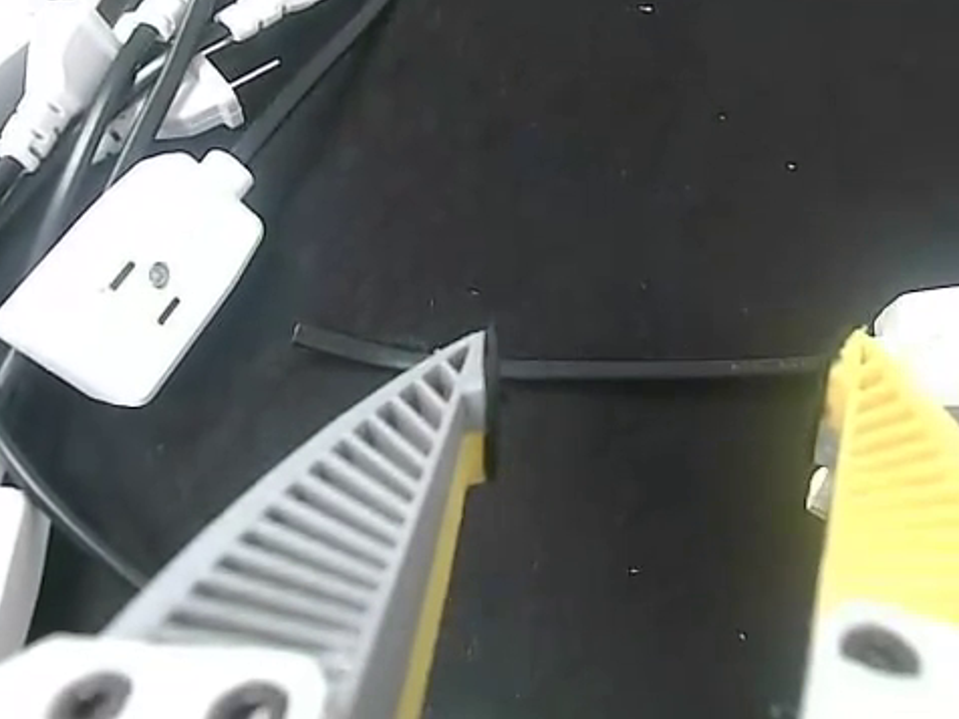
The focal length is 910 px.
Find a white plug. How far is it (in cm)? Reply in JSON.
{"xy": [119, 299], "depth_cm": 18.5}
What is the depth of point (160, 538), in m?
0.188
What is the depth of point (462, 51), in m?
0.253
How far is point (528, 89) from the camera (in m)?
0.250
